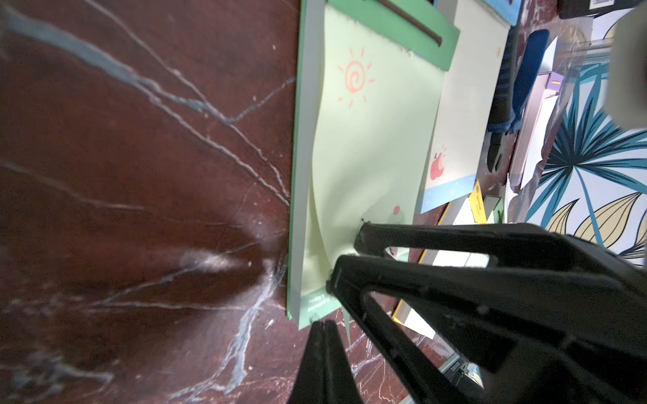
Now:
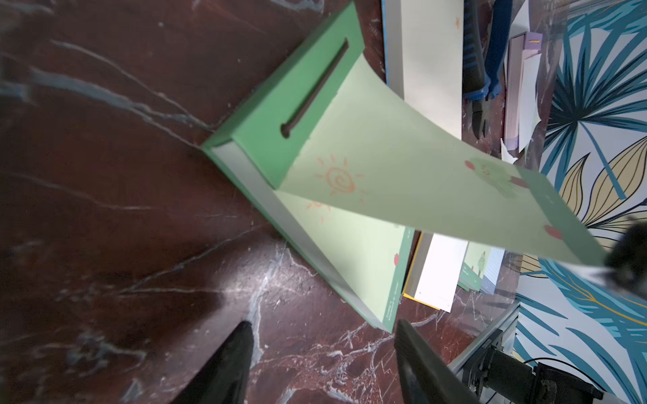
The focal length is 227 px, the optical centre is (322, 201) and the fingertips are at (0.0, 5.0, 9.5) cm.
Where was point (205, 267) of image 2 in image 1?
[197, 281]
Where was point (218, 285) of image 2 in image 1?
[208, 301]
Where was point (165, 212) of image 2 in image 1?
[160, 215]
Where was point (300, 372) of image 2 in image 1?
[280, 394]
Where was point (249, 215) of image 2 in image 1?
[256, 226]
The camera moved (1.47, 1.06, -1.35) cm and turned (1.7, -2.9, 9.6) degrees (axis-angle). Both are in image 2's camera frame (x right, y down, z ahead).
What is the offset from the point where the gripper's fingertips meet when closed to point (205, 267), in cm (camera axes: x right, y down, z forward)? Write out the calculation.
Match in image 1: (197, 281)
Lens distortion: small
Corrected for the turn = (197, 281) rotated by (-1.7, 2.9, -9.6) degrees = (225, 305)
Disparity in y = 305 − 267 = 38 px
Pixels from centre = 305 − 201 = 104 px
Depth = (focal length × move down − pixels from centre × move ahead) ÷ disparity = (227 × 1.06 − 104 × (-1.35)) ÷ 38 = (240.62 − (-140.4)) ÷ 38 = 381.02 ÷ 38 = 10.0 cm
Right of the camera ≈ -5.1 cm
Down from the camera ≈ 2.7 cm
Offset = (right, down, depth) − fingertips = (-5.1, 2.7, 10.0) − (0.0, 5.0, 9.5) = (-5.1, -2.3, 0.5) cm
Would closing now pinch that exact spot? no
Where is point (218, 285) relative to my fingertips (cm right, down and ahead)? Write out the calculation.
Match in image 1: (208, 301)
Lens distortion: small
Corrected for the turn = (208, 301) rotated by (-1.7, 2.9, -9.6) degrees = (239, 323)
Disparity in y = 323 − 285 = 38 px
Pixels from centre = 323 − 201 = 122 px
Depth = (focal length × move down − pixels from centre × move ahead) ÷ disparity = (227 × 1.06 − 122 × (-1.35)) ÷ 38 = (240.62 − (-164.7)) ÷ 38 = 405.32 ÷ 38 = 10.7 cm
Right of the camera ≈ -4.9 cm
Down from the camera ≈ 3.7 cm
Offset = (right, down, depth) − fingertips = (-4.9, 3.7, 10.7) − (0.0, 5.0, 9.5) = (-4.9, -1.3, 1.2) cm
Would closing now pinch that exact spot? no
